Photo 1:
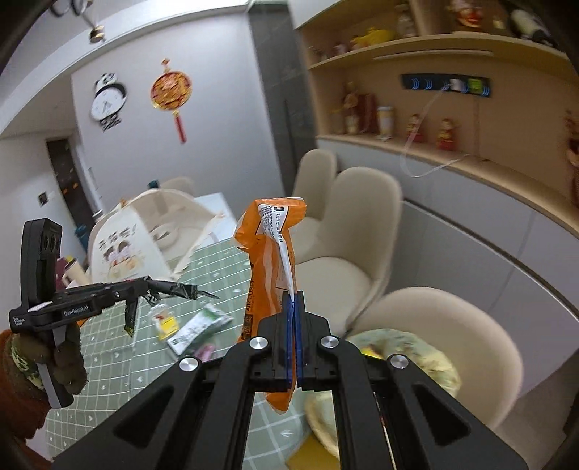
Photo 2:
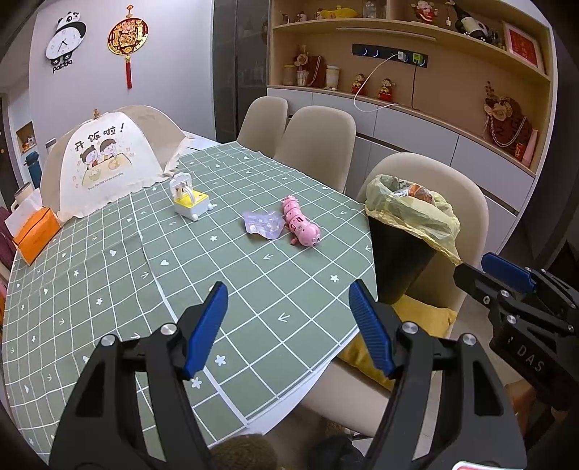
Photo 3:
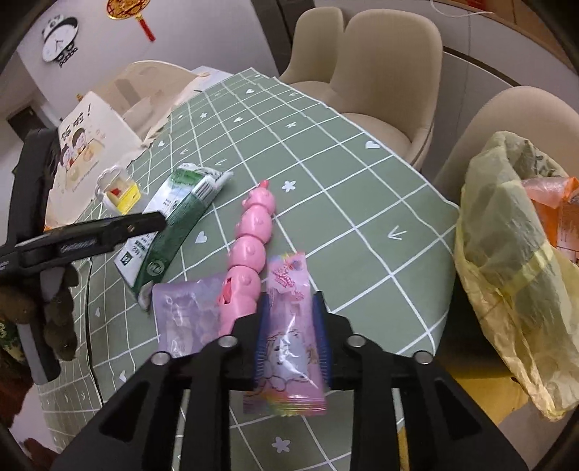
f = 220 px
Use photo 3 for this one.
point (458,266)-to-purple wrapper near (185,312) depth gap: 6.0 cm.
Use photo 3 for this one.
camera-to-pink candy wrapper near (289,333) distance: 10.6 cm.
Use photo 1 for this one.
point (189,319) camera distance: 50.7 cm.
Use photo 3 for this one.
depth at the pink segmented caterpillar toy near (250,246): 15.5 cm.
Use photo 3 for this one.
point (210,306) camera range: 17.1 cm.
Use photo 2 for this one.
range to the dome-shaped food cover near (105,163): 45.6 cm.
